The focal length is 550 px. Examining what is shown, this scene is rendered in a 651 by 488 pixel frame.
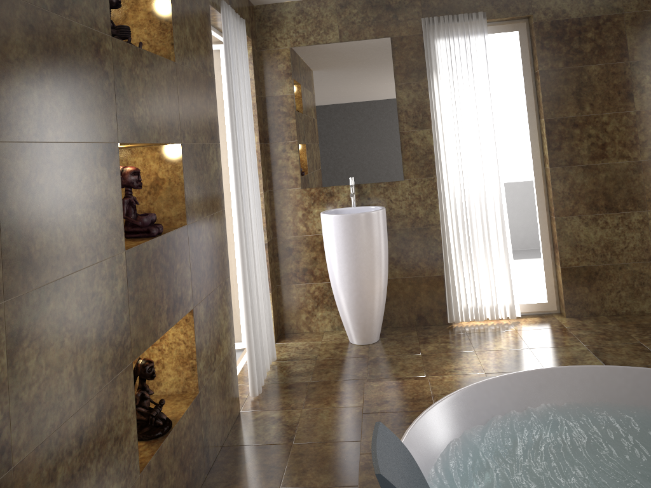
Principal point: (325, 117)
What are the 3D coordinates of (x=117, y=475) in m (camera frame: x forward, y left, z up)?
(1.63, 0.62, -1.06)

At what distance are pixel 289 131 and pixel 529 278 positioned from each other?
277 cm

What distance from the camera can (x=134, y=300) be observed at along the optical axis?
6.02 ft

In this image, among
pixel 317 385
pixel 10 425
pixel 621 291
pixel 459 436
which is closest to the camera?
pixel 10 425

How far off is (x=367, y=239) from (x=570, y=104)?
5.84 ft

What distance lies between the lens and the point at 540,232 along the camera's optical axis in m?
4.06

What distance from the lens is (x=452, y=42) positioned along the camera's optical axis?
4.05m

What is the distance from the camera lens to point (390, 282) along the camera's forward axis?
4045 millimetres

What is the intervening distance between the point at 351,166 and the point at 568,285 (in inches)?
69.3

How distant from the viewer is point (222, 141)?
397 cm

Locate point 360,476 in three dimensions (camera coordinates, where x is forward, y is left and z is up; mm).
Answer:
(2042, -129, -1335)

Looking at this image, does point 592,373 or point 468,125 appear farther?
point 468,125

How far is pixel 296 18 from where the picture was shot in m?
4.21

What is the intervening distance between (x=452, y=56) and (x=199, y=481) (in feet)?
9.95

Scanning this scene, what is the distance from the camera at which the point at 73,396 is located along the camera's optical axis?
144cm

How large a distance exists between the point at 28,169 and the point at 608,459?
2.28m

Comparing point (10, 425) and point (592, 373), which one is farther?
point (592, 373)

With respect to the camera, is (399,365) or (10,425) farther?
(399,365)

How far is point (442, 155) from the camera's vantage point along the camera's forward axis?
13.3 feet

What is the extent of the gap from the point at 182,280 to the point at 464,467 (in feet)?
4.33

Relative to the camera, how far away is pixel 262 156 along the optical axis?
4.04 meters

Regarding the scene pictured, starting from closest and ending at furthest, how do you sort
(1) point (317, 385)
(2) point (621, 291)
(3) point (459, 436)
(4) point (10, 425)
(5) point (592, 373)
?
(4) point (10, 425) < (3) point (459, 436) < (5) point (592, 373) < (1) point (317, 385) < (2) point (621, 291)

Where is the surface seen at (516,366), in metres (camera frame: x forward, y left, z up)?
(3.17, -1.10, -1.44)
